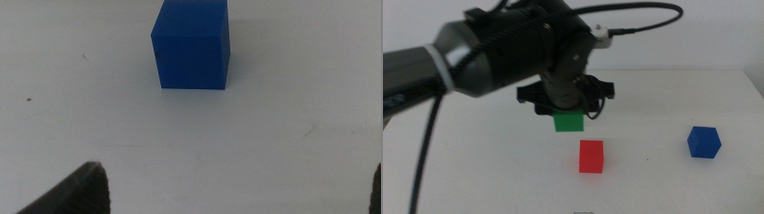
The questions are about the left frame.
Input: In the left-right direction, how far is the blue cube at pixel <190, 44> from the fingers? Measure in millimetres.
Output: left by 26 millimetres
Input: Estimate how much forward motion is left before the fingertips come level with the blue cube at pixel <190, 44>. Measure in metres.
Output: 0.200 metres
